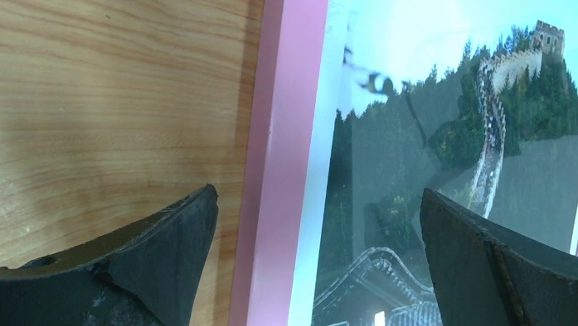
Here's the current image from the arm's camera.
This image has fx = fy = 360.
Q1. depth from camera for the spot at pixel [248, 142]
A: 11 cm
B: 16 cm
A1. B

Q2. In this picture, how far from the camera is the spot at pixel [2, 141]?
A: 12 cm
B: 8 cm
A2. A

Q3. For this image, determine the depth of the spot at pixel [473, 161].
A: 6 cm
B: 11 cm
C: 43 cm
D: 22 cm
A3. D

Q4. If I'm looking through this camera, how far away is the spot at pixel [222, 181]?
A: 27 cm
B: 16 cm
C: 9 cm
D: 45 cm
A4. B

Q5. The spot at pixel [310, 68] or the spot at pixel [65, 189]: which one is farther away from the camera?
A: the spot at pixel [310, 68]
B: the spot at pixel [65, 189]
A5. A

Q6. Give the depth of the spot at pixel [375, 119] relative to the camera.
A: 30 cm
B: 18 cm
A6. B

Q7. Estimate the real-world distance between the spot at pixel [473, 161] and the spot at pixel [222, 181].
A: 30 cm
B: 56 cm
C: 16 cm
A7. C

